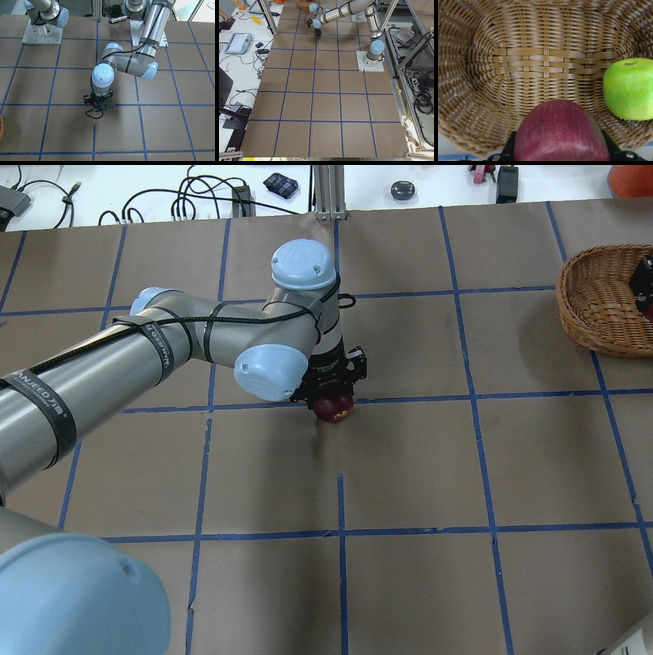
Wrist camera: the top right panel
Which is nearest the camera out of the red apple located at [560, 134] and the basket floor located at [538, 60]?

Closer: the red apple

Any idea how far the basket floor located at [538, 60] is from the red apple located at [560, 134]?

Close to 5.9 in.

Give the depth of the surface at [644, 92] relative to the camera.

It's about 7.5 in away.

